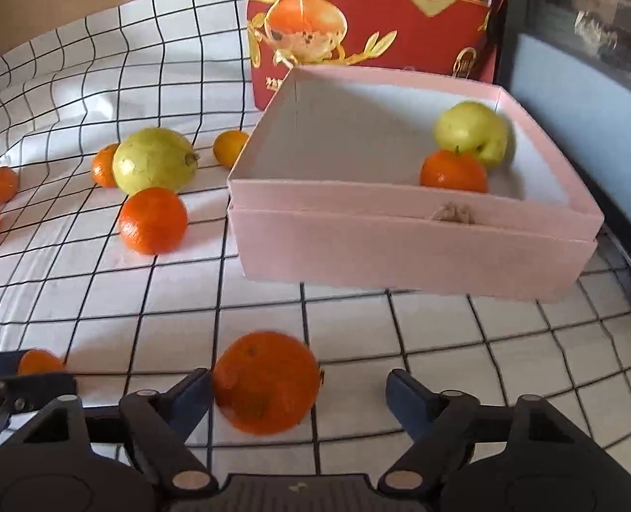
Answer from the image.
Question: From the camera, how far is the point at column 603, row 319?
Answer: 17.8 cm

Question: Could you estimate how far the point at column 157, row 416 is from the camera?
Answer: 7.4 cm

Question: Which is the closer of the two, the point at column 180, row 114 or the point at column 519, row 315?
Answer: The point at column 519, row 315

